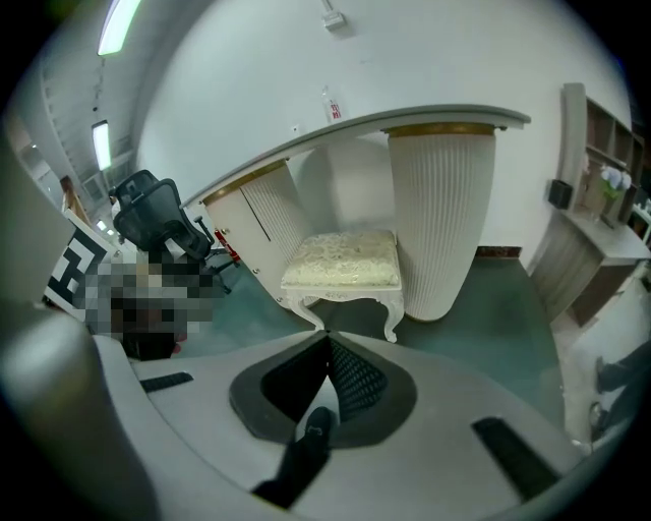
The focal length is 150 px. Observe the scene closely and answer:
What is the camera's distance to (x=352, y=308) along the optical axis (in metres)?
0.743

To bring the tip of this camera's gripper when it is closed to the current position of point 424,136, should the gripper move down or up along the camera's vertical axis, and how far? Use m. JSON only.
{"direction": "up", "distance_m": 0.299}

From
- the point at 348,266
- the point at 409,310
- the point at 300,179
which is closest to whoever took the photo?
the point at 348,266

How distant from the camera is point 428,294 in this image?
0.483 meters

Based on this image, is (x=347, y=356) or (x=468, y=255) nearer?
(x=347, y=356)

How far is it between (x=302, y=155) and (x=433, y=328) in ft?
3.485

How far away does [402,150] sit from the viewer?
29.5cm

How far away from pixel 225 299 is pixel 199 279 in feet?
1.186

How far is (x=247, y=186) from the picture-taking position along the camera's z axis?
0.437 metres

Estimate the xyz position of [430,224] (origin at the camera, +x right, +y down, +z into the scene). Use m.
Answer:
(0.265, -0.086, 0.344)

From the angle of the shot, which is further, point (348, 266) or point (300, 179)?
point (300, 179)

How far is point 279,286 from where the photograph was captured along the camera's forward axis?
2.298ft

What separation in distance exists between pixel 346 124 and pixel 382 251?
0.310 meters

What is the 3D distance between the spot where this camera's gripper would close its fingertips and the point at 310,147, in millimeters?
340

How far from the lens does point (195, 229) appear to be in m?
1.030

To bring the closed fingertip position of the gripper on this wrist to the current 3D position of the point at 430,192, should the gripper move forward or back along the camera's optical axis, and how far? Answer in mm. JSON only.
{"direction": "forward", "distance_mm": 193}

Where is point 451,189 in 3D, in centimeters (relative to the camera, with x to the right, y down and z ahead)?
(27.2, -15.0, 26.7)

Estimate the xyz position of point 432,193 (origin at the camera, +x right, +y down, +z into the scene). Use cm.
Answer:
(24.3, -14.7, 29.7)

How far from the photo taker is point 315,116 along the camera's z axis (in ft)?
1.849

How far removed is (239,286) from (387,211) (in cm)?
131.6

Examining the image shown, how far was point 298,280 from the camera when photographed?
1.432ft

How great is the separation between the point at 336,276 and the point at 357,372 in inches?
12.36

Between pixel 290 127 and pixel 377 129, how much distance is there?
2.140 ft

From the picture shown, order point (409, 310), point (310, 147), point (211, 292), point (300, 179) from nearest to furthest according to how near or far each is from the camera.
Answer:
point (310, 147) < point (409, 310) < point (300, 179) < point (211, 292)

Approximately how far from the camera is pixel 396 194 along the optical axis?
40.4 cm

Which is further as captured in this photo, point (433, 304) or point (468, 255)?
point (433, 304)

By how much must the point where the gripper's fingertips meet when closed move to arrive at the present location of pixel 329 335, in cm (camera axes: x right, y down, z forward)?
(0.8, -0.1, -0.9)
